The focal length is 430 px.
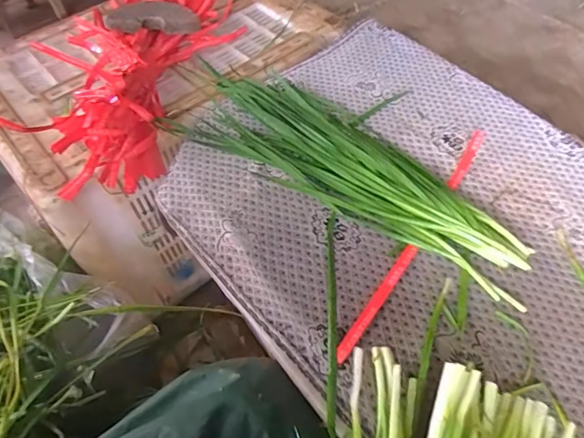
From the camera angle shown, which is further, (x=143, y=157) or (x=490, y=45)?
(x=490, y=45)

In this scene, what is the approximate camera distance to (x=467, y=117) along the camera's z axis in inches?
23.82

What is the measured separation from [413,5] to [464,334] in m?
1.418

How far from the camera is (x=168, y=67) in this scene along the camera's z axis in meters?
0.693

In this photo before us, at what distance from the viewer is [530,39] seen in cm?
139.7

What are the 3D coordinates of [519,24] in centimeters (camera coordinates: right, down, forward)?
(76.7, -65.6, 143.9)

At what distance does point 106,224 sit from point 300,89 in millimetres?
356

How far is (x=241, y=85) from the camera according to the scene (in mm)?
641

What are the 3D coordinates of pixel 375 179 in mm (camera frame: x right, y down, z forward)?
(99, -46, 501)

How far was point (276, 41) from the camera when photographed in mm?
743

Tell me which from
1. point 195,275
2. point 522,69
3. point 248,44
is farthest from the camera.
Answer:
point 522,69

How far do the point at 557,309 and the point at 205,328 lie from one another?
578mm

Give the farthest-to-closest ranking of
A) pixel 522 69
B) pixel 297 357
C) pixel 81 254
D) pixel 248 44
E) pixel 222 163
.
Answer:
pixel 522 69 → pixel 248 44 → pixel 81 254 → pixel 222 163 → pixel 297 357

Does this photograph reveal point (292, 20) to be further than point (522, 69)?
No

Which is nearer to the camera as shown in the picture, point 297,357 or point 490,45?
point 297,357

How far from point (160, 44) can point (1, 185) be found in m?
0.666

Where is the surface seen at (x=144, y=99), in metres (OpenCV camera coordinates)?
(-0.212, -0.172, 0.613)

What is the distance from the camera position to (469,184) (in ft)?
1.737

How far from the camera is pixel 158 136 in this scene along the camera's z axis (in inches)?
24.24

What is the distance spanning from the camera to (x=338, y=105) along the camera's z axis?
2.040 feet

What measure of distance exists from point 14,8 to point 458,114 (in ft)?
5.186

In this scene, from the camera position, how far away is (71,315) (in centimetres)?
57.9

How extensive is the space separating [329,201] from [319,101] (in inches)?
7.29
